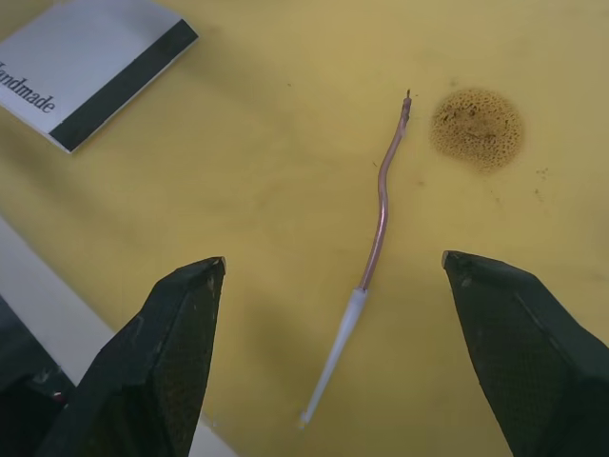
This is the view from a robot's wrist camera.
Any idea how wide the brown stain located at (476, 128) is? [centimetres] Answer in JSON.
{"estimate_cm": 3.7}
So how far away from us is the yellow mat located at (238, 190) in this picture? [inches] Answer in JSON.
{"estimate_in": 5.9}
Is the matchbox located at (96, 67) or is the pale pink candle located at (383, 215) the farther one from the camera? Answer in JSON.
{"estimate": "matchbox"}
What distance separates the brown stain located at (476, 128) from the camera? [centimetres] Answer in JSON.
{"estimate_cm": 15.4}
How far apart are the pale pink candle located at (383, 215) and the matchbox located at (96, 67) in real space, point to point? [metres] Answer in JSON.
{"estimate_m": 0.148}
